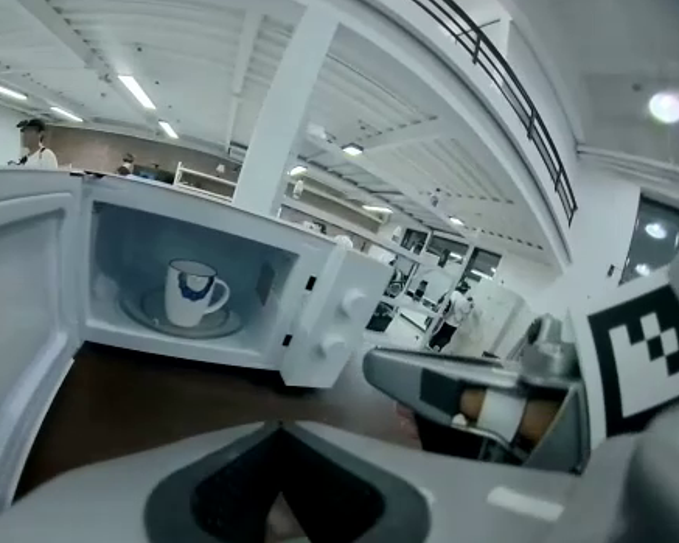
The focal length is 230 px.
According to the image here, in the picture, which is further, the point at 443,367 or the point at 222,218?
the point at 222,218

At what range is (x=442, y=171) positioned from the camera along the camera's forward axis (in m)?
3.369

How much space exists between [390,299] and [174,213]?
1819 millimetres

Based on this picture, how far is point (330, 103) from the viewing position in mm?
2546

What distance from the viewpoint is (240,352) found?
0.314m

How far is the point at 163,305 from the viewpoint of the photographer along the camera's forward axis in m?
0.326

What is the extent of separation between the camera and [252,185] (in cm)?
118.1

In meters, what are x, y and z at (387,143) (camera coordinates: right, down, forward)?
(0.619, -1.533, 2.812)

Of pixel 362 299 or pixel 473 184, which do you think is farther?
pixel 473 184

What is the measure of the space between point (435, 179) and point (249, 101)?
292.6cm

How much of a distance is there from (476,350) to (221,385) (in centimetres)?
509.5

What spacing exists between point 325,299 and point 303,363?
0.108 m

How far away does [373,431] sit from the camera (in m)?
0.343

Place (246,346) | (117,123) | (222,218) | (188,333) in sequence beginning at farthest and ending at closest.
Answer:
(117,123), (246,346), (188,333), (222,218)

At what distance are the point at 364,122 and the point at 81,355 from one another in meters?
3.320

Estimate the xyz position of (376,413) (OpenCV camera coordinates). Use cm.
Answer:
(8.1, 25.9, 39.8)

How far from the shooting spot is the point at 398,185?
5.493ft

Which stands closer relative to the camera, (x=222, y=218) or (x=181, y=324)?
(x=222, y=218)

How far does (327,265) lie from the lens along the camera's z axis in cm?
32.6

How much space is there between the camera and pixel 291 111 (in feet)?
3.803

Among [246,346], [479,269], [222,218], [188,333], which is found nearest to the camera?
[222,218]

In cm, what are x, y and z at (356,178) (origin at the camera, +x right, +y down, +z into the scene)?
(15.4, -75.8, 193.5)

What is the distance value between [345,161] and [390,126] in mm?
1617
